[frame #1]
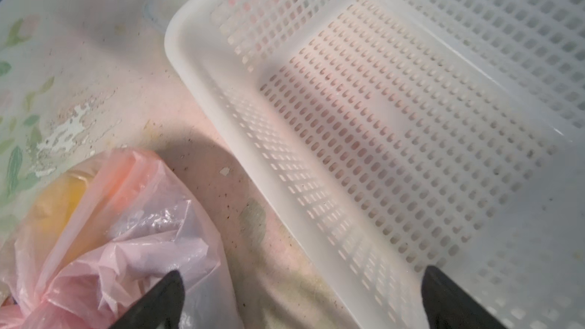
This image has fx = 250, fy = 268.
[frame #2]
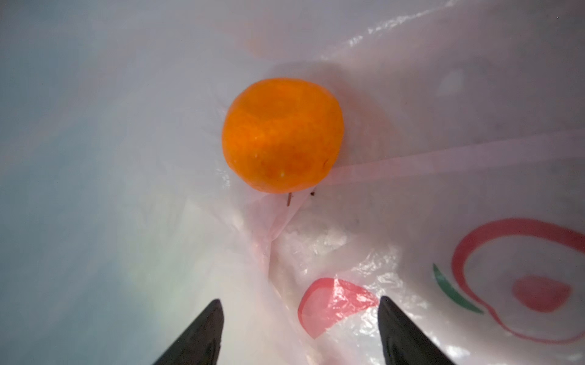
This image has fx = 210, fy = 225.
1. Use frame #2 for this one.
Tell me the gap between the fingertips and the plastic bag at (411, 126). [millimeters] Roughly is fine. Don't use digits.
Ninety-nine millimetres
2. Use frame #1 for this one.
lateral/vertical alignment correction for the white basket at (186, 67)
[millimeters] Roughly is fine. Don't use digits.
Eighty-four millimetres left, forty-five millimetres up
